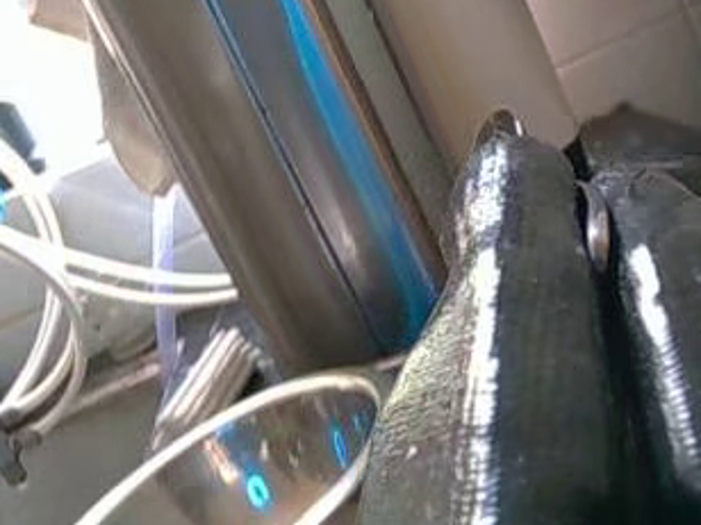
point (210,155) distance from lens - 397 millimetres
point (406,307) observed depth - 403 millimetres
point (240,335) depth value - 504 millimetres
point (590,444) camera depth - 58 millimetres
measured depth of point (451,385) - 62 millimetres
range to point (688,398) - 60 millimetres
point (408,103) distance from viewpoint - 386 millimetres
